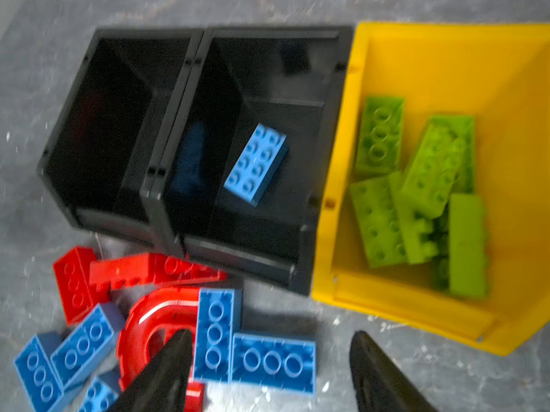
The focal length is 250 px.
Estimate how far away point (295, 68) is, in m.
0.213
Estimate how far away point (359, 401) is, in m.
0.084
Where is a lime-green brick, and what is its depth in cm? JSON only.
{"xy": [461, 123], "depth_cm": 20.4}
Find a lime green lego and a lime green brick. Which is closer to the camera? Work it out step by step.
Lime green lego: at (381, 120), depth ≈ 20.8 cm
Lime green brick: at (428, 175), depth ≈ 17.4 cm
Compare the depths: 17.4 < 20.8
Closer: lime green brick
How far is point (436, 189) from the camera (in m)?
0.172
